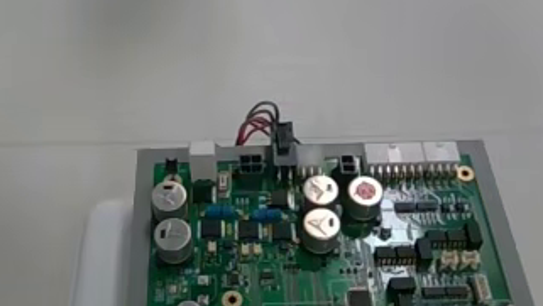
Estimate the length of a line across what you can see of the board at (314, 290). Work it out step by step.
Real span ≈ 17.2 cm
Edges: (147, 296), (507, 285)
Span in pixels = √((507 - 147)² + (296 - 285)²) = 360 px
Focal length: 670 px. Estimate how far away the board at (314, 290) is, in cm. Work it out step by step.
Distance from the camera = focal length × real span / span in pixels = 670 × 17.2 / 360 = 32.0 cm
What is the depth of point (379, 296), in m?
0.32
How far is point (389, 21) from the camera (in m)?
0.65
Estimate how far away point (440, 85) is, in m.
0.59
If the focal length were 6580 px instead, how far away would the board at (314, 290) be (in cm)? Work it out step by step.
Distance from the camera = focal length × real span / span in pixels = 6580 × 17.2 / 360 = 314.4 cm
